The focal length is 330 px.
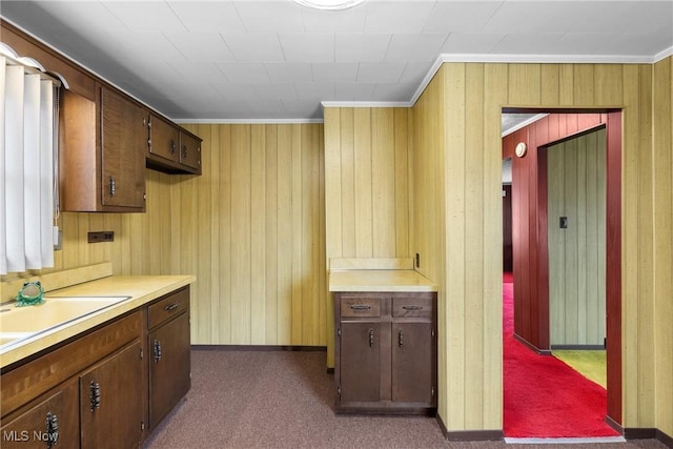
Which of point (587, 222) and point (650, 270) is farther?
point (587, 222)

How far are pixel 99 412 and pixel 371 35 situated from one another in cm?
240

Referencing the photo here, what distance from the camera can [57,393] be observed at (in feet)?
4.52

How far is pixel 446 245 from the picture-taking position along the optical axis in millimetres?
2135

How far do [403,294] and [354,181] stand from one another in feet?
3.83

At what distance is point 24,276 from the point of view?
1.92 metres

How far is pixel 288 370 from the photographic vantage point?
10.2ft

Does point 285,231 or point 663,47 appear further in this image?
point 285,231

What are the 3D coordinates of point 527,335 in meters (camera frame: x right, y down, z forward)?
(2.04, 1.19, 3.57)

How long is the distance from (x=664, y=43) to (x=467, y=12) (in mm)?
1312

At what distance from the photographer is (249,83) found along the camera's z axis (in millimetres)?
2576

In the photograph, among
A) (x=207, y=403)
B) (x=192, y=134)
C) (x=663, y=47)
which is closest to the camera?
(x=663, y=47)

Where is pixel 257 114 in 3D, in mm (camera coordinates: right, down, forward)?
(-800, -1113, 3375)

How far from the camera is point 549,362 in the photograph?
3205mm

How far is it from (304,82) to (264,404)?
247 centimetres

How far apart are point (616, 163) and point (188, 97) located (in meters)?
3.25

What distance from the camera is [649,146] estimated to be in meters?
2.13

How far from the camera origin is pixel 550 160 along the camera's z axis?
345 cm

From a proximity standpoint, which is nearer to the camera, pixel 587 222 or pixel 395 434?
pixel 395 434

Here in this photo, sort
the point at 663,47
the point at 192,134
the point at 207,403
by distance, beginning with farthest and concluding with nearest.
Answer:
1. the point at 192,134
2. the point at 207,403
3. the point at 663,47

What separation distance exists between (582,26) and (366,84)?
1354mm

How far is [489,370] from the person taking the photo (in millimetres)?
2133

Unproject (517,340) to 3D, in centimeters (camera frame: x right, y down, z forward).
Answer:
(203, 129, 374)
